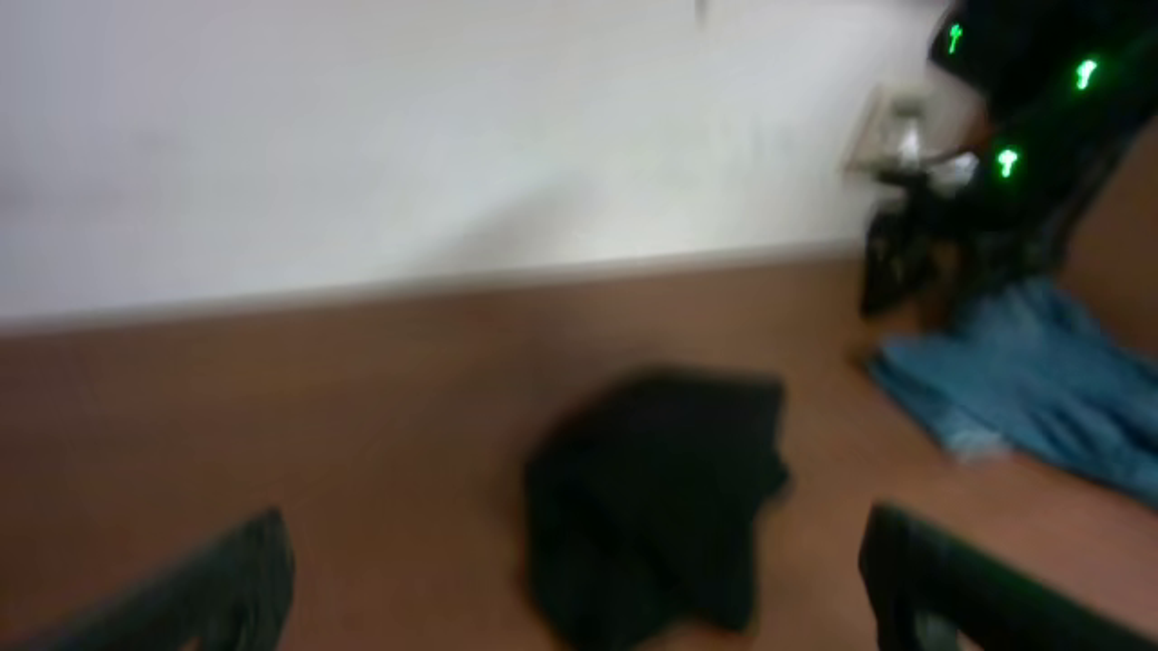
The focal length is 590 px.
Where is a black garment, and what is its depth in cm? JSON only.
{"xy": [657, 469], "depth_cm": 43.6}
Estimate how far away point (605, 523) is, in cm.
41.8
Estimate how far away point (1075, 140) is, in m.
0.34
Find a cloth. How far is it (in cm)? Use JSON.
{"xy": [1023, 382], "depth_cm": 70.0}
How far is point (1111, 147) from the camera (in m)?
0.35
